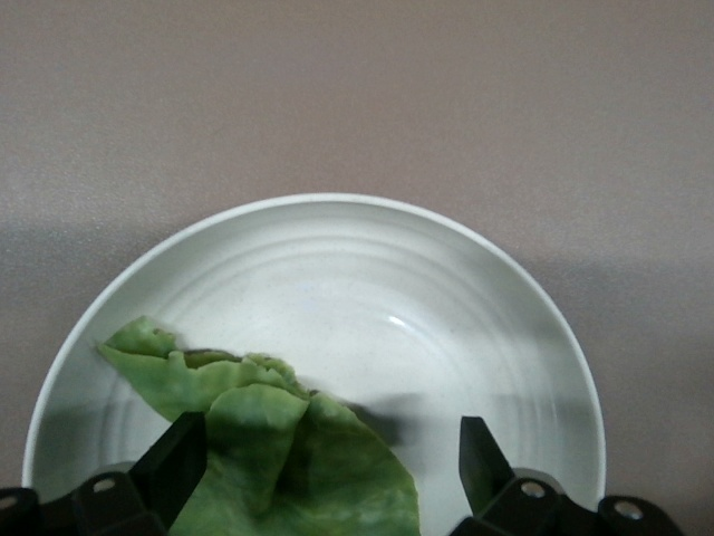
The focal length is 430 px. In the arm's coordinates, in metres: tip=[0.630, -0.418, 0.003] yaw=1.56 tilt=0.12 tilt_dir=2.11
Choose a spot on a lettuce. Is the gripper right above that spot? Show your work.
Lettuce: at (290, 469)
Spot straight below the gripper: (333, 436)
Error right in the image ≈ -0.016 m
Error up in the image ≈ -0.009 m
Image right, in the arm's axes = (cos(yaw), sin(yaw)) = (cos(1.56), sin(1.56)) = (0.011, 1.000)
Image up, in the arm's axes = (-sin(yaw), cos(yaw)) = (-1.000, 0.011)
Move = error right × image right + error up × image up = -0.016 × (0.011, 1.000) + (-0.009) × (-1.000, 0.011) = (0.009, -0.016) m
Goal = tip + move = (0.630, -0.418) + (0.009, -0.016) = (0.639, -0.434) m
Length of the move = √(0.009² + (-0.016)²) = 0.018 m
Lined up (within 0.02 m)? 0.018 < 0.02, so yes
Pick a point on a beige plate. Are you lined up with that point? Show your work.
Beige plate: at (368, 290)
Spot straight below the gripper: (333, 436)
Error right in the image ≈ 0.014 m
Error up in the image ≈ 0.055 m
Image right, in the arm's axes = (cos(yaw), sin(yaw)) = (cos(1.56), sin(1.56)) = (0.011, 1.000)
Image up, in the arm's axes = (-sin(yaw), cos(yaw)) = (-1.000, 0.011)
Move = error right × image right + error up × image up = 0.014 × (0.011, 1.000) + 0.055 × (-1.000, 0.011) = (-0.055, 0.015) m
Goal = tip + move = (0.630, -0.418) + (-0.055, 0.015) = (0.575, -0.403) m
Length of the move = √((-0.055)² + 0.015²) = 0.057 m
Lined up (within 0.02 m)? 0.057 ≥ 0.02, so no
